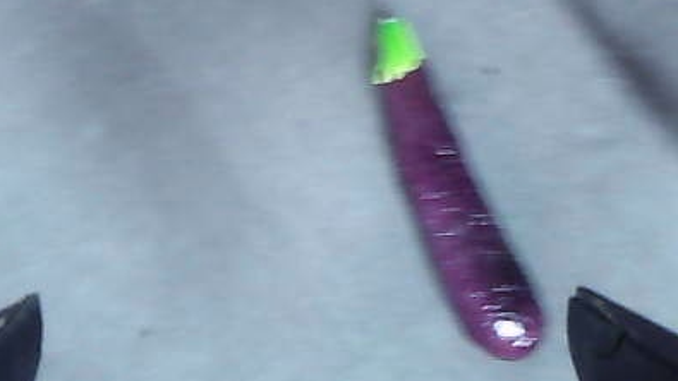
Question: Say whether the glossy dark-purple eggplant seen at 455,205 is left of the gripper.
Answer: no

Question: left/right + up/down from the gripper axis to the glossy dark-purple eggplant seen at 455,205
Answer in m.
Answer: 0.069 m right; 0.076 m down

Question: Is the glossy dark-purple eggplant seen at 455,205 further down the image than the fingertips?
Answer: no

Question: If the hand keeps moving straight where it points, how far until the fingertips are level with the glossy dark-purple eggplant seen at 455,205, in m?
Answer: 0.220 m

